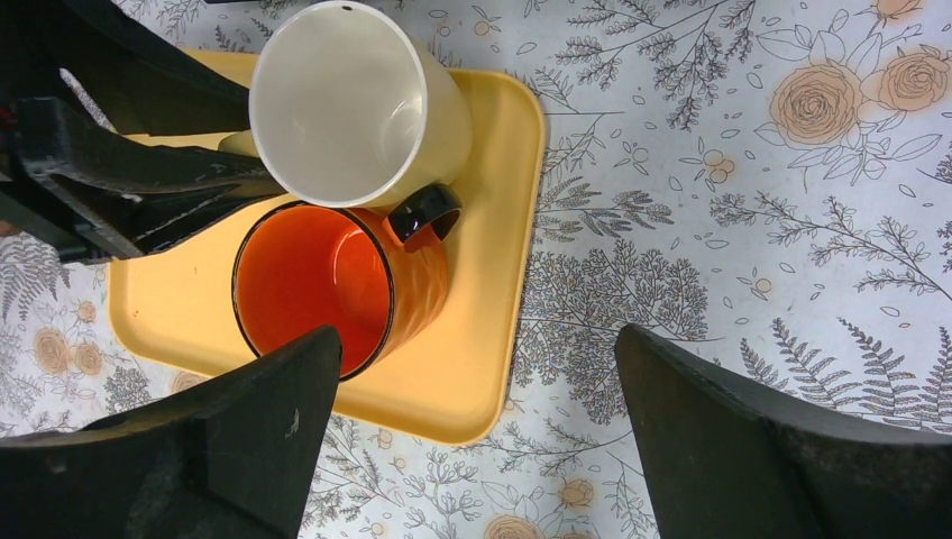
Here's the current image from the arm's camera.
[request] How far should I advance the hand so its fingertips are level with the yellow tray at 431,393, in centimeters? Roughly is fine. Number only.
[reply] 6
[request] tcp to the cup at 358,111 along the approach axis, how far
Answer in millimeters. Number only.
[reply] 148
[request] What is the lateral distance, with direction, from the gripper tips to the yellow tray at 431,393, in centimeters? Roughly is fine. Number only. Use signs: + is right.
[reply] -3
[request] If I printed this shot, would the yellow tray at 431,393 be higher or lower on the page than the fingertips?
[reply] lower
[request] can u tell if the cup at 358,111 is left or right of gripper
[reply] left
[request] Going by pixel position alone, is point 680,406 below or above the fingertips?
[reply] below
